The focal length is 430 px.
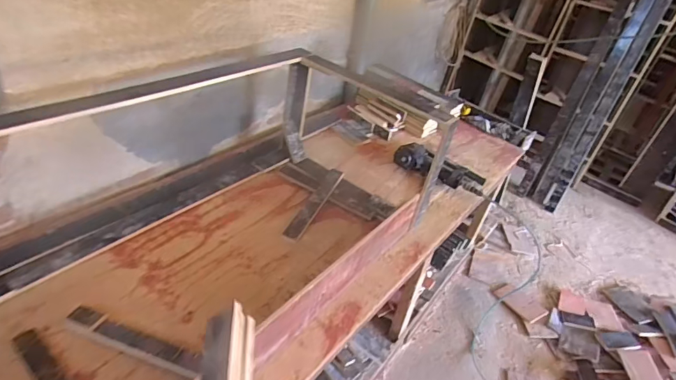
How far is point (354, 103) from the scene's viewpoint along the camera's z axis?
204.7 centimetres

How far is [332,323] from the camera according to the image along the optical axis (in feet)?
3.53

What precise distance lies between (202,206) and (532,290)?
1.73 m

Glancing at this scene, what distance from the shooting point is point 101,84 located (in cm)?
110.4

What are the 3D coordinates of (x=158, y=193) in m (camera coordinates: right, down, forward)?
(-0.546, 0.010, 1.321)

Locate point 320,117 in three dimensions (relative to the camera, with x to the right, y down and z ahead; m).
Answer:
(-0.080, -0.341, 2.027)

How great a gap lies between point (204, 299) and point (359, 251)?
401mm

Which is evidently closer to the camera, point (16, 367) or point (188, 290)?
point (16, 367)

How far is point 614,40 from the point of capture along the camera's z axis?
2.36 meters

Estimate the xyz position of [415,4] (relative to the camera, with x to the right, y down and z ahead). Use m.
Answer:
(0.410, -0.986, 2.305)

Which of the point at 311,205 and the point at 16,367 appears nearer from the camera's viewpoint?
the point at 16,367

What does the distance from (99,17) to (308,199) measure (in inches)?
29.51

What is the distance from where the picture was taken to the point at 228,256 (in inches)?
46.95

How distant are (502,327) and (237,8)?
69.17 inches

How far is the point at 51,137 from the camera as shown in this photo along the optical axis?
1.09m

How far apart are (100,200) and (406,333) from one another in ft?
4.24

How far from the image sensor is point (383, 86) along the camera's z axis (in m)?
2.01

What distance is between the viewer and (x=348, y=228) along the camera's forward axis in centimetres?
134.4

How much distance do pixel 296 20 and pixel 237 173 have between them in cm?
64.8

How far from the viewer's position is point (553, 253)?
2.50 metres

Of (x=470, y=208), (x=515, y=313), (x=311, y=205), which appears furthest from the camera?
(x=515, y=313)

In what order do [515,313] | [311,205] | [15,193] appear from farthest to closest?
[515,313], [311,205], [15,193]

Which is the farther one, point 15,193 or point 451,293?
point 451,293
